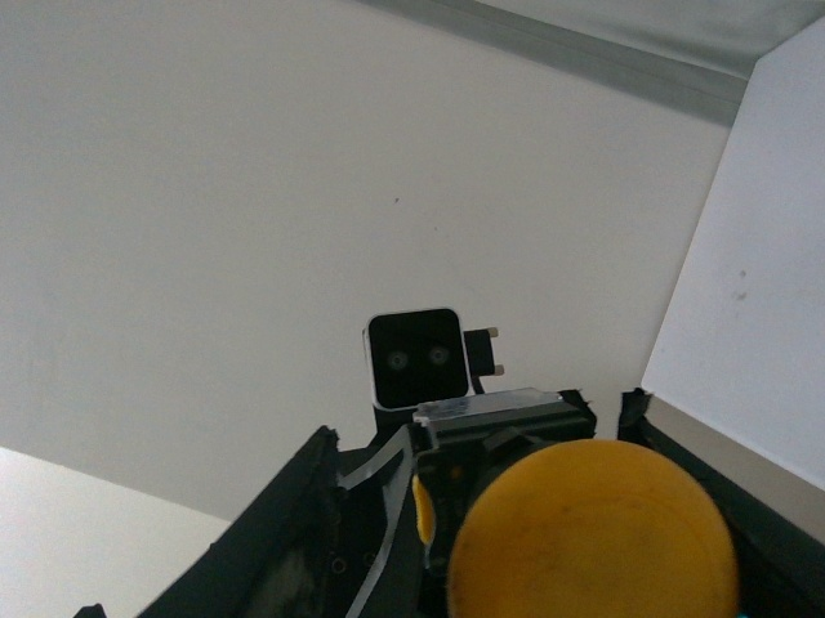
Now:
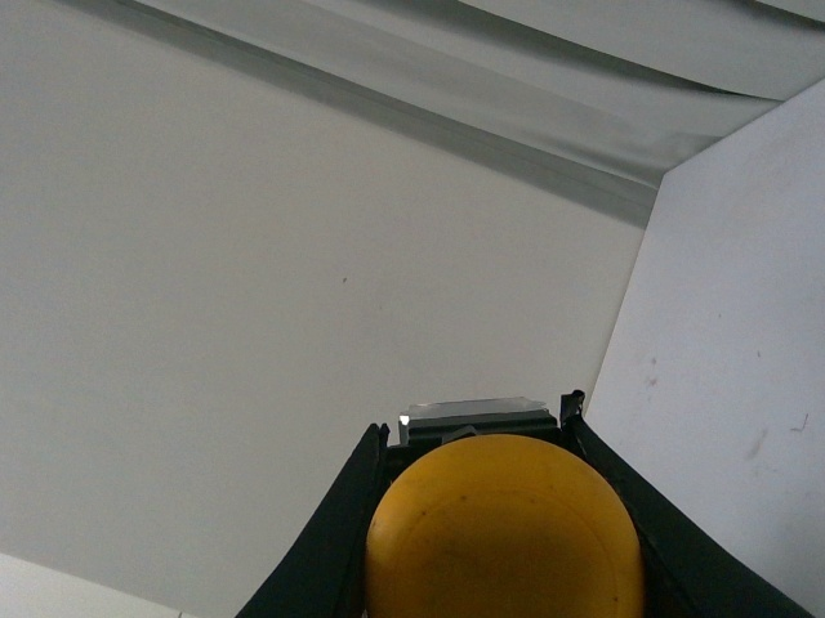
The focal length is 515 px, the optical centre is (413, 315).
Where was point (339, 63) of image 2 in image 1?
out of view
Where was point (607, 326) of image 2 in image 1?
[684, 240]
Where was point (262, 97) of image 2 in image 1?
[301, 1]
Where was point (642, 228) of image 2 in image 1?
[728, 128]
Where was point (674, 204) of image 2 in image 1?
[771, 94]
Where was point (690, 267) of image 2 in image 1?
[791, 164]
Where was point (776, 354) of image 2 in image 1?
out of view
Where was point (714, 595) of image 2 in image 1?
on the gripper
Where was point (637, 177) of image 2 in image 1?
[724, 67]
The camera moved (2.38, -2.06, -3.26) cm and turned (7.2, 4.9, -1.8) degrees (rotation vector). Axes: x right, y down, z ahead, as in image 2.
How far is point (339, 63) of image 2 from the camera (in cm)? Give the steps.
Match in image 1: out of view, so can't triangulate
Estimated depth ≈ 72.2 cm
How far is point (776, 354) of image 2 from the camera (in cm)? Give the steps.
Match in image 1: out of view, so can't triangulate
Estimated depth ≈ 46.6 cm
